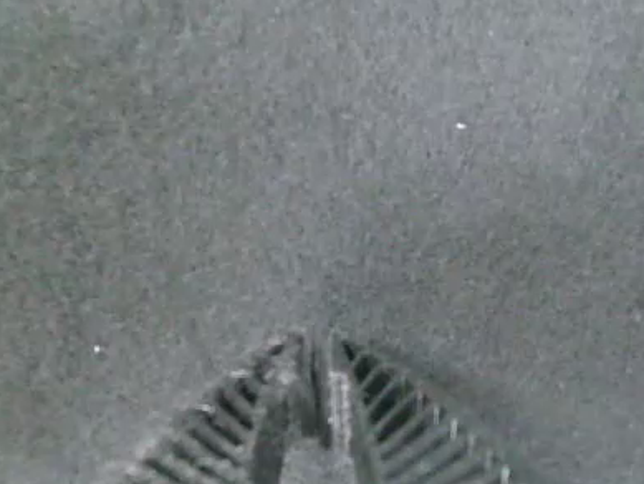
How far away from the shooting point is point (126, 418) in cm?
13.1

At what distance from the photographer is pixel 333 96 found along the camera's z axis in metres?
0.121

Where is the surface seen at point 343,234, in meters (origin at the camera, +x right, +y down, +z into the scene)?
(0.004, -0.001, 0.125)

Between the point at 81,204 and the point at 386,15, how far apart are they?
0.058 m

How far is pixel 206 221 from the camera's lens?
4.92 inches

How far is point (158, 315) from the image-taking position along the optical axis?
0.420 feet

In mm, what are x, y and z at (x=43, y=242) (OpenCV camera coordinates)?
(-45, 0, 127)

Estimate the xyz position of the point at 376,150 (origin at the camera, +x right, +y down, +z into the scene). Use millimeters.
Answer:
(9, -15, 122)

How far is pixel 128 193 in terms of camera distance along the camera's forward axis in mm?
125

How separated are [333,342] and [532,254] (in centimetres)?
3.6

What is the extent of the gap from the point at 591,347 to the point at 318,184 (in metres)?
0.054

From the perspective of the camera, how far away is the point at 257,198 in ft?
0.407

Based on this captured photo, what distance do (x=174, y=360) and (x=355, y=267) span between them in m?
0.034

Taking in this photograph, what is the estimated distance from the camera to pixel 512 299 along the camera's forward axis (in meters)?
0.125

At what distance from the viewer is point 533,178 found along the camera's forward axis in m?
0.122

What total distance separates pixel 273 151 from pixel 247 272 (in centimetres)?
2.1

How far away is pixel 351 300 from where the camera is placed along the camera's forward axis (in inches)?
4.98

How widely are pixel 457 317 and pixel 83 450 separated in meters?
0.068
